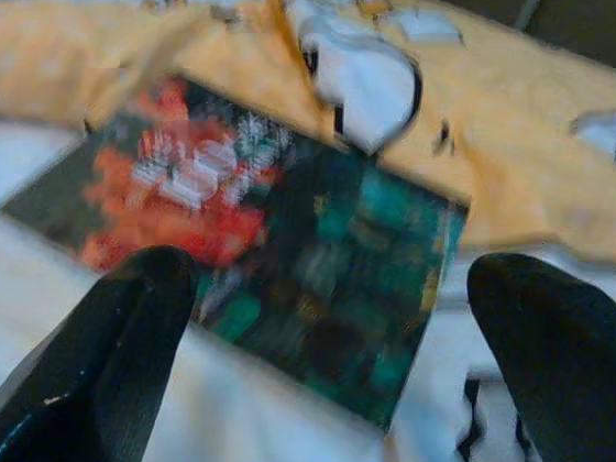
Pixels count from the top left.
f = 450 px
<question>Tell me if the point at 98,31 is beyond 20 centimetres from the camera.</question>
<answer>yep</answer>
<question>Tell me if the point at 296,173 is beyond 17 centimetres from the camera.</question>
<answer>yep</answer>
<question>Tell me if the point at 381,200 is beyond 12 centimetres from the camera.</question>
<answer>yep</answer>
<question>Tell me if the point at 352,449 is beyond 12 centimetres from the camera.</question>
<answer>yep</answer>
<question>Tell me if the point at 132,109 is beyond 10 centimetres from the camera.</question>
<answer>yep</answer>
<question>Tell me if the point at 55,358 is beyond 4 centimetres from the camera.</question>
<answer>yep</answer>
